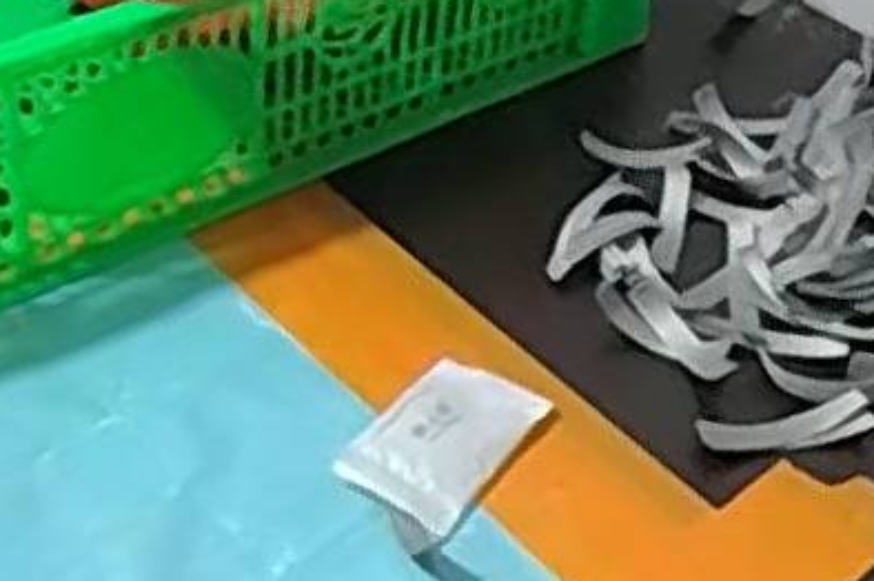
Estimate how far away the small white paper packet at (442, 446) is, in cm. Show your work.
Edge pixels: (399, 538), (545, 397)
Physical size ≈ 6.2 cm
Size in the image = sqrt((545 - 399)^2 + (538 - 397)^2) = 203 px
Focal length ≈ 1650 px
Distance from the camera = focal length * physical size / size in the image = 1650 * 6.2 / 203 = 50.4 cm
